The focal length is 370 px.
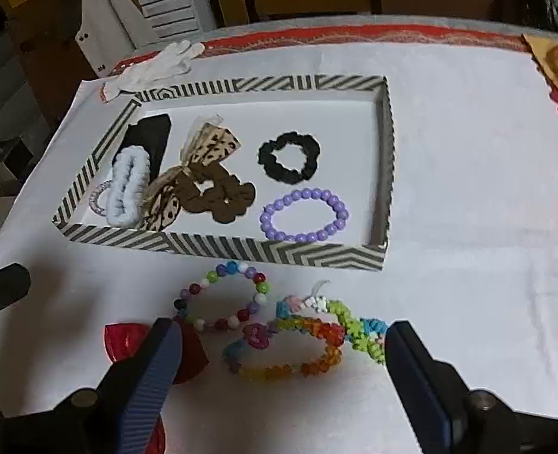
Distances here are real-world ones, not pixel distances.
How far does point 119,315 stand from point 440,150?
1.141ft

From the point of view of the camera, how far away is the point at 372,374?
0.23m

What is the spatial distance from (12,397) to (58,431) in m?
0.31

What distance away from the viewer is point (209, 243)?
11.36 inches

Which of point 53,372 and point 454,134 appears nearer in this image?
point 53,372

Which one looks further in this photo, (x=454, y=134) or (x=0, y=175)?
(x=0, y=175)

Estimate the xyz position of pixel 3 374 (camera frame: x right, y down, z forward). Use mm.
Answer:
(-283, 151, 272)

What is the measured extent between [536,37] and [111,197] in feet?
2.22

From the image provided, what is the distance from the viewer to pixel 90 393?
0.07 m

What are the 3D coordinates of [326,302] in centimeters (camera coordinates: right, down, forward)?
(3.5, 5.6, 26.6)

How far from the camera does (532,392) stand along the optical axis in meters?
0.20

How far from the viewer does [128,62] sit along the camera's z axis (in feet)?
2.05

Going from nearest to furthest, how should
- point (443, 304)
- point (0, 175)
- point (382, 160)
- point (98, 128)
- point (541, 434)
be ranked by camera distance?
point (541, 434) < point (443, 304) < point (382, 160) < point (98, 128) < point (0, 175)

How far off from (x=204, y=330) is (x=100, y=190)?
0.748 ft

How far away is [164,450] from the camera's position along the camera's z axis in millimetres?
219

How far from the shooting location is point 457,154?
1.105 ft

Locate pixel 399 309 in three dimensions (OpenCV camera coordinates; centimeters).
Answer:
(8.9, 6.1, 25.6)

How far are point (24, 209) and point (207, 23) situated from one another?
3.271 ft

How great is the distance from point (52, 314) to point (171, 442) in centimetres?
18.4

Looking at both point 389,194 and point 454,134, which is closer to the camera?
point 389,194

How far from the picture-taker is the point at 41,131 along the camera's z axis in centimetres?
207.2

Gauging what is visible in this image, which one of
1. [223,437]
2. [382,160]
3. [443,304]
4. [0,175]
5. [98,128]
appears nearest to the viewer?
[223,437]

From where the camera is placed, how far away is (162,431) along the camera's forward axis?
0.23 meters
